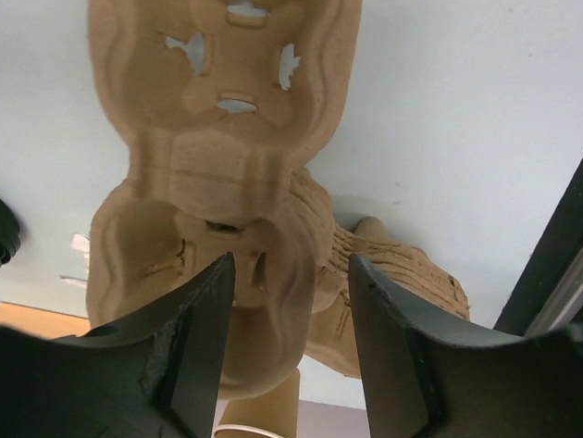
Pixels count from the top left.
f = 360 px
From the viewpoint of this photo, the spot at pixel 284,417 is 14.1 inches away.
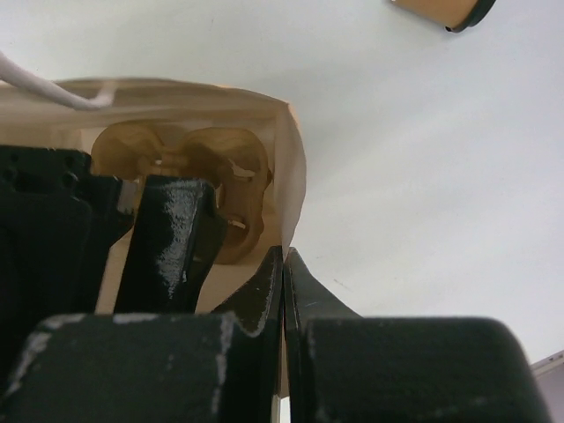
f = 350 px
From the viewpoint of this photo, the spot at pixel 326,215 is 17.1 inches away.
